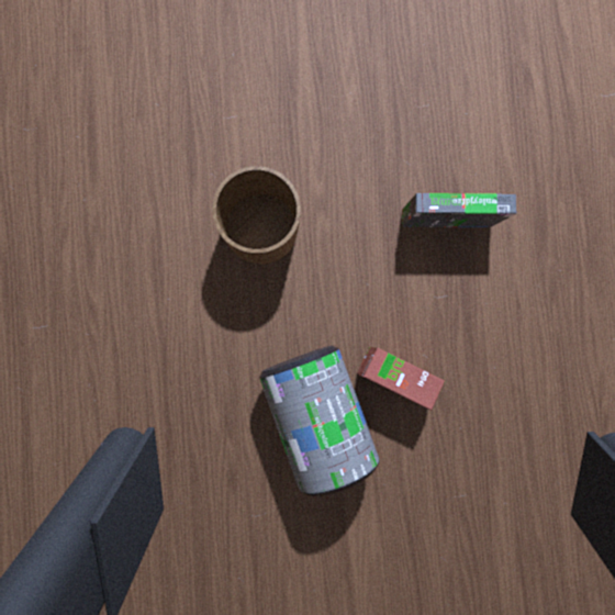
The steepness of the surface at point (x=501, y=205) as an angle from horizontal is 0°.
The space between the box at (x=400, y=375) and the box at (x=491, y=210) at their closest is 12.1 centimeters.
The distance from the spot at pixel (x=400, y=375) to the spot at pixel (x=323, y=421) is 8.3 centimeters.
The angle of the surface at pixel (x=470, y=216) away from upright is 2°.
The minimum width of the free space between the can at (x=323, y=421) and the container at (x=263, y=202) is 9.2 centimeters.
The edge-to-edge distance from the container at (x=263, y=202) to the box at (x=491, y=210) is 10.1 centimeters.
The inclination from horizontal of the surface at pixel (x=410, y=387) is 0°.
